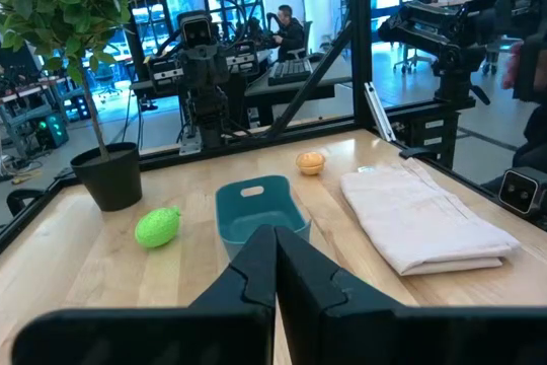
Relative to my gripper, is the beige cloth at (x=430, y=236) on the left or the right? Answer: right
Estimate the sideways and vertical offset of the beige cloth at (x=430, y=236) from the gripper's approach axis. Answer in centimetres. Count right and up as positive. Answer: 19.6, -12.4
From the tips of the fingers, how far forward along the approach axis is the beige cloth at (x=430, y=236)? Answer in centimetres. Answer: 23.0
